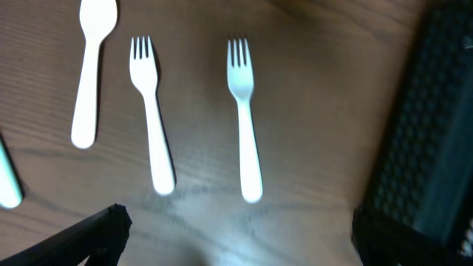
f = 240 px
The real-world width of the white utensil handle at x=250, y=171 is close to 1.8 cm.
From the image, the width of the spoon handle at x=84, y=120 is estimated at 1.9 cm.
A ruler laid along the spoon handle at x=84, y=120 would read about 10.5 cm.
